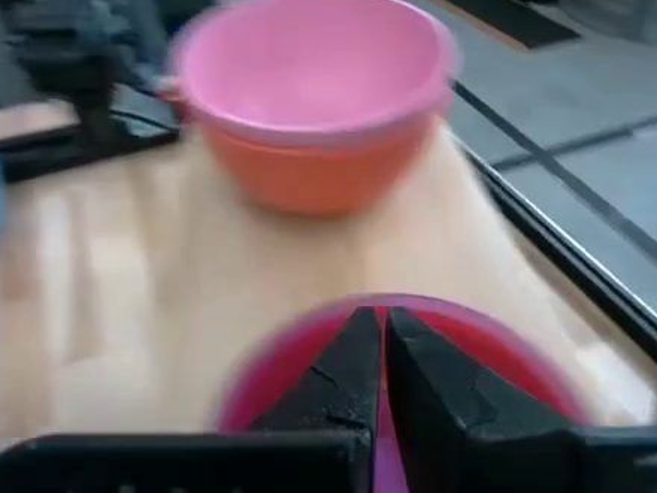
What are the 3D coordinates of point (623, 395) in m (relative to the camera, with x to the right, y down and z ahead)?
(0.228, 0.115, 0.364)

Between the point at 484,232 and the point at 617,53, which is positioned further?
the point at 617,53

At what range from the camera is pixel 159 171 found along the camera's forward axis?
0.582m

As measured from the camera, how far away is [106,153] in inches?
23.47

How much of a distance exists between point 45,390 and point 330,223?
0.893 ft

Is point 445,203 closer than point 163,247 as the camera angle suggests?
Yes

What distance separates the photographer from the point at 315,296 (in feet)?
0.845

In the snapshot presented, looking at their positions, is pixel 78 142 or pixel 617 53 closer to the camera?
pixel 78 142

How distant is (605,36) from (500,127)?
130.2cm

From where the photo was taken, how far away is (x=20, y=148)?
59.1cm

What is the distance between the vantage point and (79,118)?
57.1 centimetres

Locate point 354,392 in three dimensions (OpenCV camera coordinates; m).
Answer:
(0.004, 0.020, 0.067)

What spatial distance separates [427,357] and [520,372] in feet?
0.316

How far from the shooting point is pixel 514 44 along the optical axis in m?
2.807

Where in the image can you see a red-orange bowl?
[303, 180]

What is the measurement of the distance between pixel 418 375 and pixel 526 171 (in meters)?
2.056

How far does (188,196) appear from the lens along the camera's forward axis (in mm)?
318

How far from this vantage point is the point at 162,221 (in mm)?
520
